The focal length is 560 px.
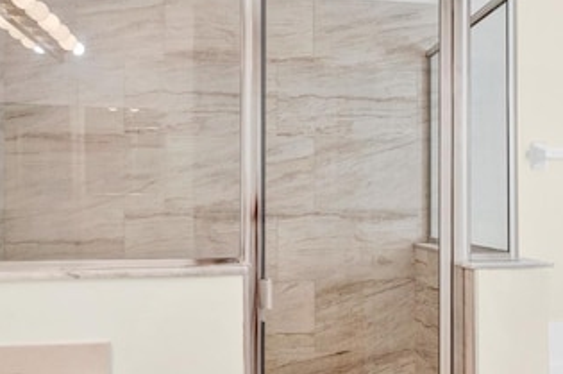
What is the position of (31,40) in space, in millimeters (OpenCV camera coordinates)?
(-704, -416, 1644)

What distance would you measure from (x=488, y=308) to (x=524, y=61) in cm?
145

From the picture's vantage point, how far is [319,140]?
5.73 ft

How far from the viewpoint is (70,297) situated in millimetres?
1599

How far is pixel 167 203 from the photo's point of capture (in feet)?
5.43

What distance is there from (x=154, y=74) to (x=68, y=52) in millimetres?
243

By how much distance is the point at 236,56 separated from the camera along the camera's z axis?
1.68 meters

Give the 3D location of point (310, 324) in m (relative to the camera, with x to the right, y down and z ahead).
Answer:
(0.10, 0.44, 1.78)

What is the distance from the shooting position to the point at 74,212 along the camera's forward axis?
5.41 feet

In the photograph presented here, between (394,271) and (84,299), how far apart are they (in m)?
0.93

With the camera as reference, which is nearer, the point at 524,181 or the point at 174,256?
the point at 174,256

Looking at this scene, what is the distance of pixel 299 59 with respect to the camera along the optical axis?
1727 mm

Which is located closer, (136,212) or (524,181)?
(136,212)

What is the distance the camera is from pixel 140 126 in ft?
5.44

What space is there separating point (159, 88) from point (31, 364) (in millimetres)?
838

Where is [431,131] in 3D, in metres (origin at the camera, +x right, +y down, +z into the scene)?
(0.49, -0.18, 1.77)

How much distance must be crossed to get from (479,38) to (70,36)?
1.25 meters

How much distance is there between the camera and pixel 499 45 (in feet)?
5.86

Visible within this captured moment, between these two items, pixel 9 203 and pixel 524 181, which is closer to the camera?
pixel 9 203

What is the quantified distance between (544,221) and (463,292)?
1143 mm

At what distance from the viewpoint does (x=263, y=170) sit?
170cm
